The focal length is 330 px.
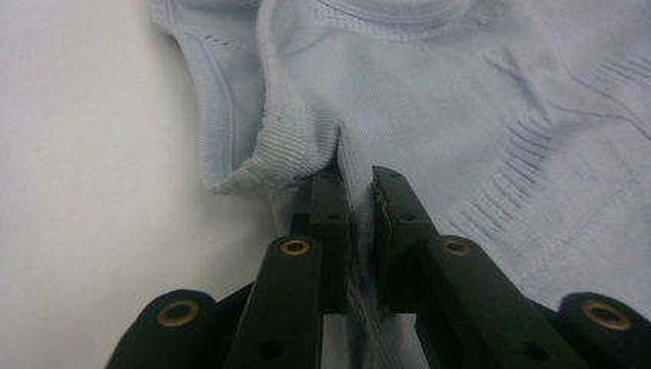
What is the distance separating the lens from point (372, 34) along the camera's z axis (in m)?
0.183

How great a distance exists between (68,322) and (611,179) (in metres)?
0.253

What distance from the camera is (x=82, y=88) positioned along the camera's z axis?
172mm

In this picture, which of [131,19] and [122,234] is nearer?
[122,234]

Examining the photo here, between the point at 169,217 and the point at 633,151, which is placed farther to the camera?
the point at 633,151

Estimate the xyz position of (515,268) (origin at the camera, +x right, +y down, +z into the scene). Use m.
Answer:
(0.078, 0.034, 0.136)

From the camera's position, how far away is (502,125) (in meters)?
0.178

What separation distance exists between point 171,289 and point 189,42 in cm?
11.6

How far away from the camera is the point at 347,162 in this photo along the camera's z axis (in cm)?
10.8

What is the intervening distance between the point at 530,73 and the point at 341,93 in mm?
119

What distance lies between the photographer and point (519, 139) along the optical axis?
0.176 metres

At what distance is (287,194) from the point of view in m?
0.119

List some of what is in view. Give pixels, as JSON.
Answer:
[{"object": "knit", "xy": [353, 191]}]

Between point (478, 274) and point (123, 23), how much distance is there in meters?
0.234

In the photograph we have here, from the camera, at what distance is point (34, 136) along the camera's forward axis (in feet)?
0.509

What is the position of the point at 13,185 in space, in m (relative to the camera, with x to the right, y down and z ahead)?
(-0.134, 0.000, 0.142)

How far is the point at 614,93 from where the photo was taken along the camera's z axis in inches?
7.76

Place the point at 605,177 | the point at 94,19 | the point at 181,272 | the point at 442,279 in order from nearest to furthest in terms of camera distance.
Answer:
the point at 442,279, the point at 181,272, the point at 605,177, the point at 94,19
